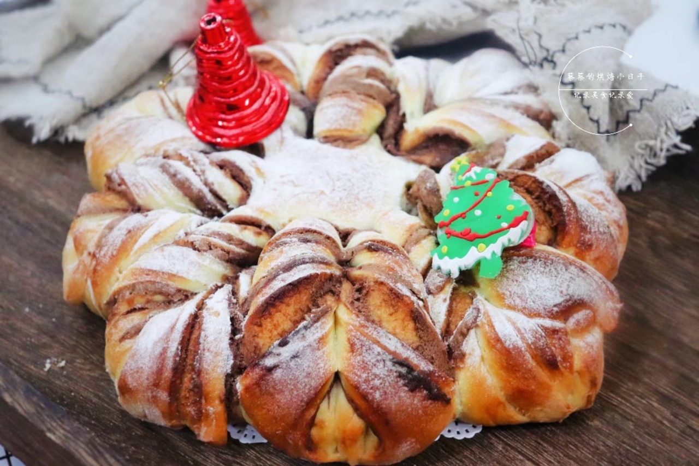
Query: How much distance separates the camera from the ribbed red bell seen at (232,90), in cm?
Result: It's about 48.3 cm away.
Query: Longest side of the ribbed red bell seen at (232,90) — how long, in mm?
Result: Best guess, 68 mm.
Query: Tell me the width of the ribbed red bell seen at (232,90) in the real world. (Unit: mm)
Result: The ribbed red bell seen at (232,90): about 48 mm.
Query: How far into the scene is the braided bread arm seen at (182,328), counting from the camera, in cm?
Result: That's 40.5 cm.
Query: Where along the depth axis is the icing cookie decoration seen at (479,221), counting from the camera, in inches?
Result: Depth: 16.4 in.
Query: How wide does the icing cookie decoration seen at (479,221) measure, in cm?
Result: It's about 4.7 cm across.
